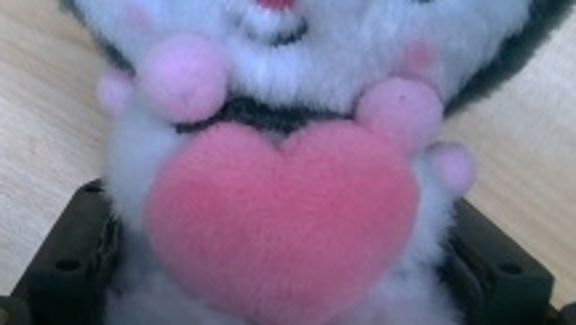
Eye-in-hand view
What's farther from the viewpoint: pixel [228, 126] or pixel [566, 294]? Pixel [566, 294].
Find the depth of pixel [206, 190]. About 0.057 metres.
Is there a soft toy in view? Yes, there is.
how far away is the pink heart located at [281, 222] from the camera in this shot About 0.057 metres.
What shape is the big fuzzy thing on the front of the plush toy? A heart
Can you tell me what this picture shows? A fluffy white and dark plush toy with a pink heart on its front sits between dark gripper parts, with a light wood-like surface behind it.
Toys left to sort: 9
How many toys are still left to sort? There are 9 toys left to sort.
